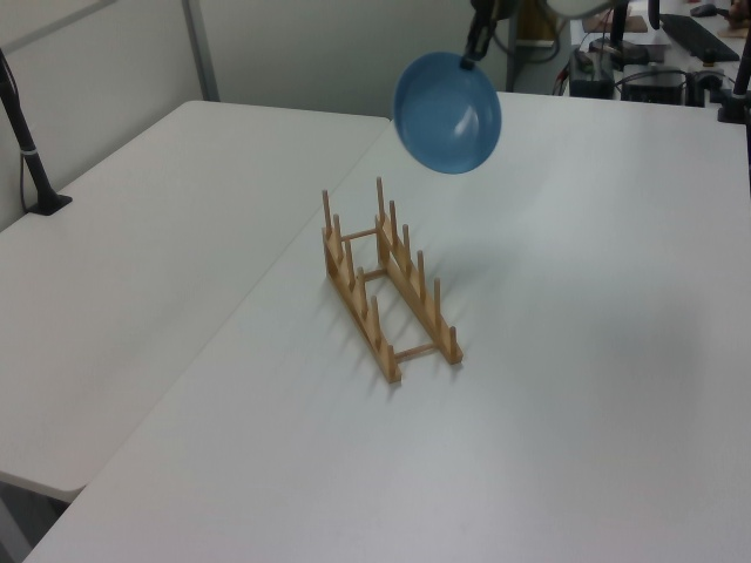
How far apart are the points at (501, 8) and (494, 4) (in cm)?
1.3
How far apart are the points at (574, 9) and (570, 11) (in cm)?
0.5
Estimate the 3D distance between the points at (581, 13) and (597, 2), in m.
0.024
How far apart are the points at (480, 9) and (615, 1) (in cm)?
22.9
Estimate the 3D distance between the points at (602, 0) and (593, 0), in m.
0.011
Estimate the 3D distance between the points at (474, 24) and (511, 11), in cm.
6.4
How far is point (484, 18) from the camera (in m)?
1.054
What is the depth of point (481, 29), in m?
1.071
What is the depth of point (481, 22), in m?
1.062
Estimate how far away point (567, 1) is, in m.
0.878
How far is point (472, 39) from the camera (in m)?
1.115
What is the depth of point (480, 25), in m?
1.065
